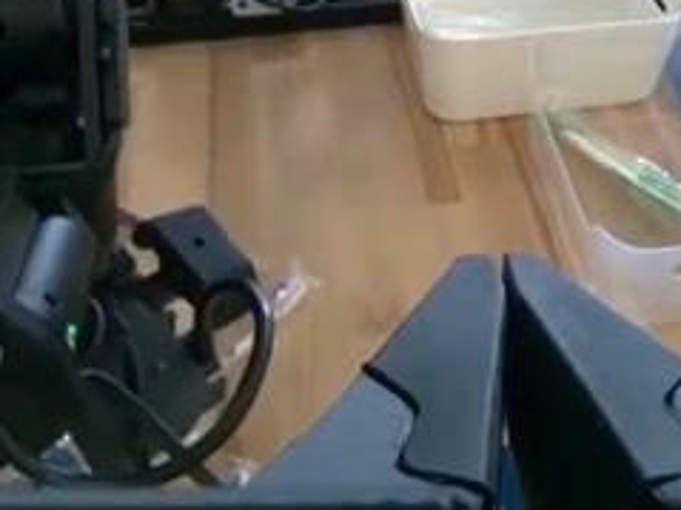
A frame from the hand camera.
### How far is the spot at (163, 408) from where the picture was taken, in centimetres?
37.7 centimetres

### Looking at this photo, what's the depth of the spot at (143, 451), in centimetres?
36.7 centimetres

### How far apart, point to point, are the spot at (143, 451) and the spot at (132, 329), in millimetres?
50 millimetres

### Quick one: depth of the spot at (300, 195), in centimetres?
62.9 centimetres

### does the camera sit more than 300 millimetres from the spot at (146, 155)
yes

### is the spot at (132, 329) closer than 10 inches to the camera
no

